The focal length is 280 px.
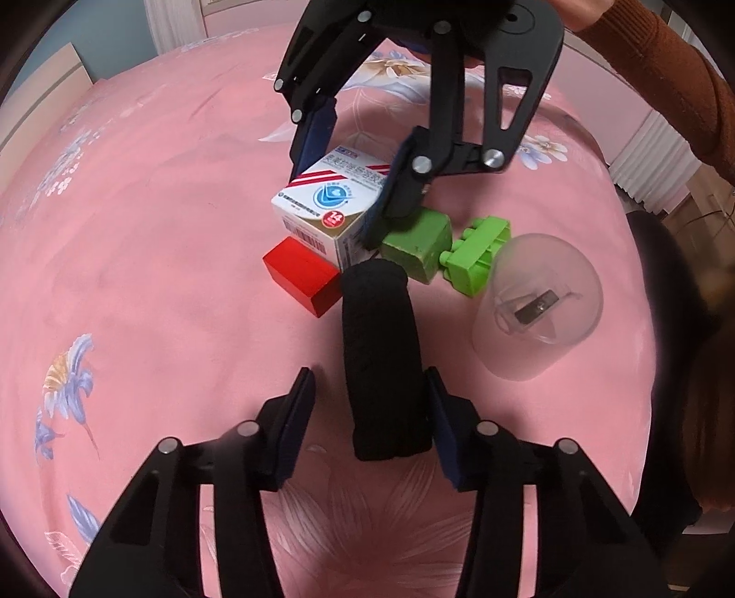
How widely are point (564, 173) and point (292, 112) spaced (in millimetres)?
206

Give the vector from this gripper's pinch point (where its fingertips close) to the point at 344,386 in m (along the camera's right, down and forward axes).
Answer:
(-0.012, 0.002, -0.005)

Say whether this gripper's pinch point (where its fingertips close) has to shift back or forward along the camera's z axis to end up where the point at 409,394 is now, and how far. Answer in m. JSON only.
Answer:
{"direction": "back", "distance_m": 0.030}

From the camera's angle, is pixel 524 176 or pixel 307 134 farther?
pixel 524 176

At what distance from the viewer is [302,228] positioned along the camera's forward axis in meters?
0.12

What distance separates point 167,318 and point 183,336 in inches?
0.74

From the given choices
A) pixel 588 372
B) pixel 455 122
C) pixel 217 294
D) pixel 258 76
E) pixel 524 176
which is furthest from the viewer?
pixel 258 76

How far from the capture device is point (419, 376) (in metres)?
0.11

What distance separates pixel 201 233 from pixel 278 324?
8.8cm

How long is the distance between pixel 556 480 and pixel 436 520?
0.228 feet

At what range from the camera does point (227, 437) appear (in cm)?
7.0

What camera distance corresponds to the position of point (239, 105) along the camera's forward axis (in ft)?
0.72

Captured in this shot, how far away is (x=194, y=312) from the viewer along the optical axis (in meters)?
0.14

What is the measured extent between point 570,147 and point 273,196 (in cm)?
27.4

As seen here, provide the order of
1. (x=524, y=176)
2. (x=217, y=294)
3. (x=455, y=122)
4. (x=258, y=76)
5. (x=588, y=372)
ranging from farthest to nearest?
(x=258, y=76)
(x=524, y=176)
(x=217, y=294)
(x=588, y=372)
(x=455, y=122)

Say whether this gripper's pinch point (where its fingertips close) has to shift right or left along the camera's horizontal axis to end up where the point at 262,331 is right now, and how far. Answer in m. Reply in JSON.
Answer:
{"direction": "left", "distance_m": 0.055}

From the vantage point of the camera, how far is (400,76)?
9.56 inches

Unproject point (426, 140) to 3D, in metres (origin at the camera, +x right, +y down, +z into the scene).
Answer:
(0.021, -0.064, 0.095)

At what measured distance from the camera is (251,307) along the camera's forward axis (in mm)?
140

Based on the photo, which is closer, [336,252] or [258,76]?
[336,252]

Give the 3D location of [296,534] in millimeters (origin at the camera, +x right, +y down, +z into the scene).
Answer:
(-34, 105, 94)

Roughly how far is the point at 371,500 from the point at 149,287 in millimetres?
176

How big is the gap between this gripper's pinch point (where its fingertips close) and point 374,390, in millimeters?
30

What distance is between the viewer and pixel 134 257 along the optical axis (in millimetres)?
147

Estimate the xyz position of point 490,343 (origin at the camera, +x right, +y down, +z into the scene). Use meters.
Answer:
(0.048, 0.015, 0.107)

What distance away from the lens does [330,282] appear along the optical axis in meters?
0.13
